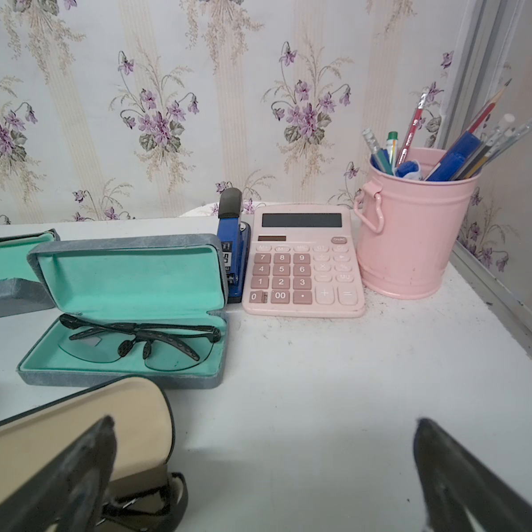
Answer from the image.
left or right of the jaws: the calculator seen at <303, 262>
right
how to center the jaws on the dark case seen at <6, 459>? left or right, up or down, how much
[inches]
left by 5.7 inches and down by 3.3 inches
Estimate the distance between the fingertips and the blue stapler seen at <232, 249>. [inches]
9.8 inches
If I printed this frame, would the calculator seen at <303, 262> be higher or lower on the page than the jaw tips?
higher
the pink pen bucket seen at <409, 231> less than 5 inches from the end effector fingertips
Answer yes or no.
no
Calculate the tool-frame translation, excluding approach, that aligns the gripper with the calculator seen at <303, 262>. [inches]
right by 2.0 inches and down by 2.5 inches
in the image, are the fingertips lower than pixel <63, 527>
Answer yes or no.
no
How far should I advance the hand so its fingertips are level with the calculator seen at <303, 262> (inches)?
9.6 inches
